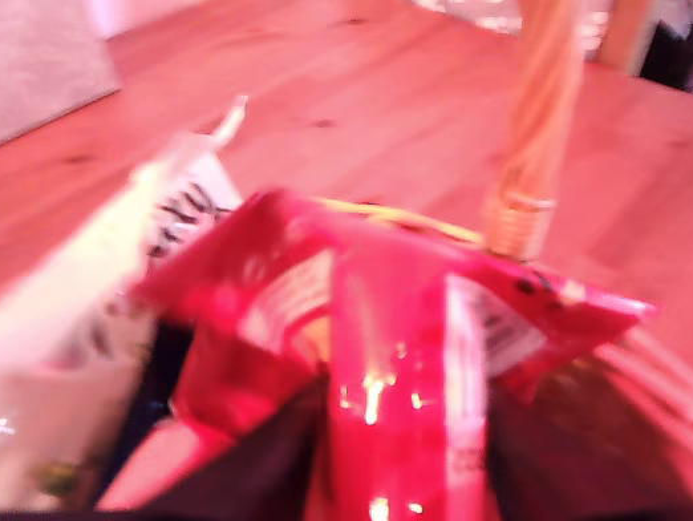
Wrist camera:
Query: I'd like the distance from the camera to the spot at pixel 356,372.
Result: Its depth is about 0.104 m.
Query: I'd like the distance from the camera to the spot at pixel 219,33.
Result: Its depth is about 0.567 m.
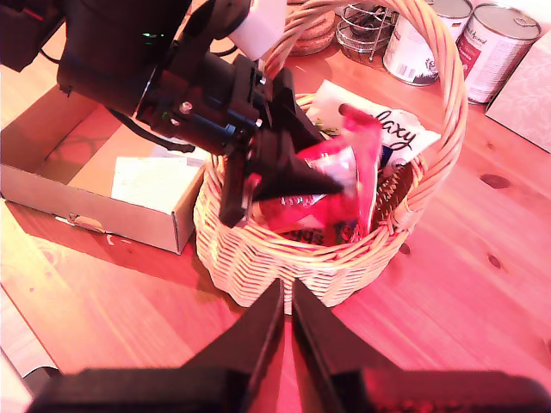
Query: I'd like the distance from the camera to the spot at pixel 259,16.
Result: Its depth is about 0.198 m.
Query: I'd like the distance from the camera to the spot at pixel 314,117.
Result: Its depth is about 0.363 m.
